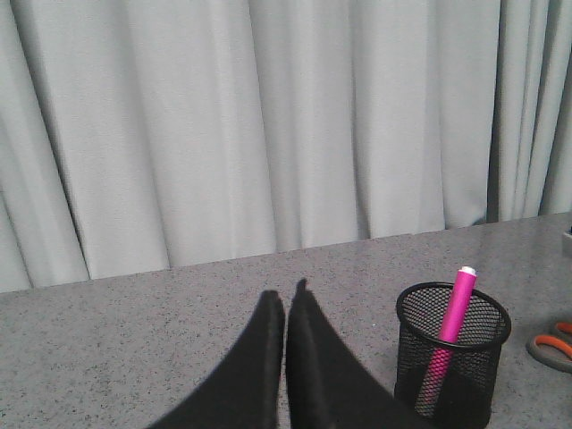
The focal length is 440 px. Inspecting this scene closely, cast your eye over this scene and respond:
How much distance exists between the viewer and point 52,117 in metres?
0.53

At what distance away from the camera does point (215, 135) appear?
1.940 ft

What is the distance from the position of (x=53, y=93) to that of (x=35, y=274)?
249mm

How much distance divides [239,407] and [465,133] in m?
0.73

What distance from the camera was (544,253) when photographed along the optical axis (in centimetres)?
65.0

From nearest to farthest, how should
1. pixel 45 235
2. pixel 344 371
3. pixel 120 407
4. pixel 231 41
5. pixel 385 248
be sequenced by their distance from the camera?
pixel 344 371
pixel 120 407
pixel 231 41
pixel 45 235
pixel 385 248

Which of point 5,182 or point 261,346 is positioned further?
point 5,182

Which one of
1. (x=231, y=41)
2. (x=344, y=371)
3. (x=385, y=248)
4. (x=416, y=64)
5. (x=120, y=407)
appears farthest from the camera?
(x=385, y=248)

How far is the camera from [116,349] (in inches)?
18.79

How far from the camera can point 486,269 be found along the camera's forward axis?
0.61 metres

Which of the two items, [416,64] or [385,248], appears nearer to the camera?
[416,64]

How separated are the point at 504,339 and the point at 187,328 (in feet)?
1.08

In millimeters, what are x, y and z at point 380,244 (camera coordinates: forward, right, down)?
(687, 146, 74)

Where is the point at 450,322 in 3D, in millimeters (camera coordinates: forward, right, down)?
(363, 134, 103)

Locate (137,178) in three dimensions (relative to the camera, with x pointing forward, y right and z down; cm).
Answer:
(57.4, -19.4, -2.4)

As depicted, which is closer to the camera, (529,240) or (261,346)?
(261,346)

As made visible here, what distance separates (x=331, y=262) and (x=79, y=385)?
350 millimetres

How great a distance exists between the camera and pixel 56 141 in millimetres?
538

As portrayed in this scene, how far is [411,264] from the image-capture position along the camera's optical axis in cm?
62.7

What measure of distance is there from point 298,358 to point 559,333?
0.50 meters

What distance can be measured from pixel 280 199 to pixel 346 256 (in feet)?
0.43

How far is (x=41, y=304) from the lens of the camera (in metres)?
0.56

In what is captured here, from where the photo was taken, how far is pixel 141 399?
16.30 inches
